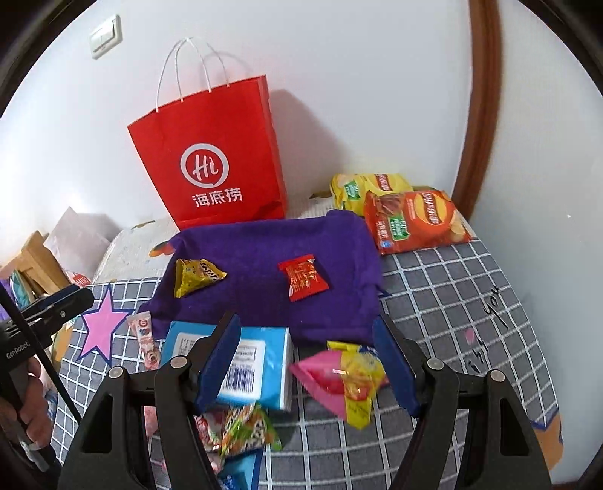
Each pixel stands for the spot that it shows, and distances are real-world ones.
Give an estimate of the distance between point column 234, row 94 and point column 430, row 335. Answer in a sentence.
They're about 42.1 cm apart.
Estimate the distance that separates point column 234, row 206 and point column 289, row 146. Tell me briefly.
Roughly 17.4 cm in a straight line.
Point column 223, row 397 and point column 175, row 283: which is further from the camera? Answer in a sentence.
The more distant is point column 175, row 283.
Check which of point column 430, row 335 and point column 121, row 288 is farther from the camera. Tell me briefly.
Probably point column 121, row 288.
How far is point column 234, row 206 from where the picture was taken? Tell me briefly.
39.5 cm from the camera.
